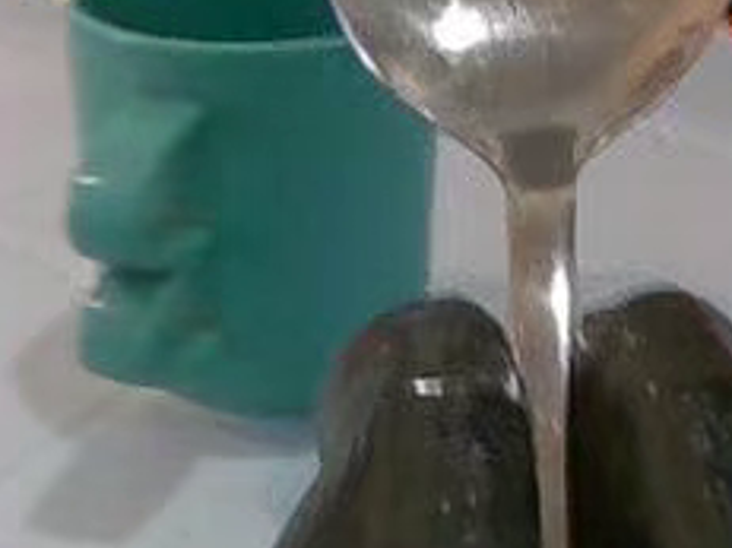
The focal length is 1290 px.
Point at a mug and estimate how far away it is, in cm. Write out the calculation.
Pixel: (251, 185)
Endpoints: (74, 177), (432, 177)
Span in pixels = 432 − 74 = 358 px
Real span ≈ 7.3 cm
Distance = focal length × real span ÷ span in pixels = 1290 × 7.3 ÷ 358 = 26.3 cm
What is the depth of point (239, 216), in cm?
24.7
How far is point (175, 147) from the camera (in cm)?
23.5
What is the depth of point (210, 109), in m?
0.236
